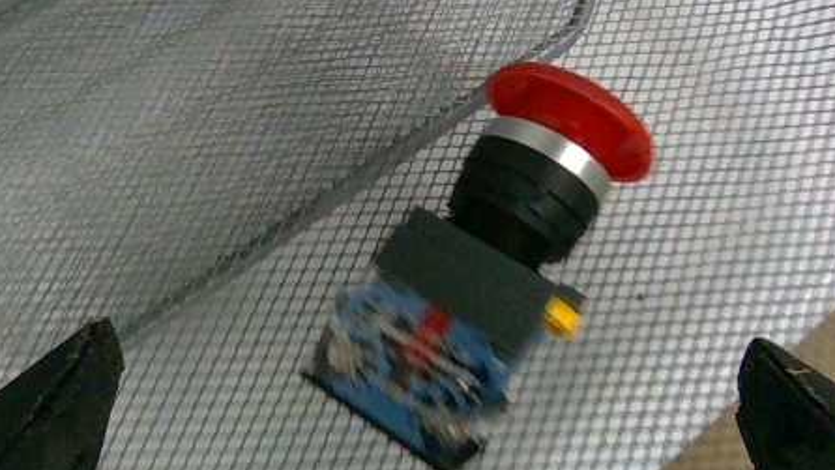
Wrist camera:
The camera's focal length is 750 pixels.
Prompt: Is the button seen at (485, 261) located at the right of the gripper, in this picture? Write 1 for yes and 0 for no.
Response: 1

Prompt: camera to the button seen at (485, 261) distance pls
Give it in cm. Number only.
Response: 13.0

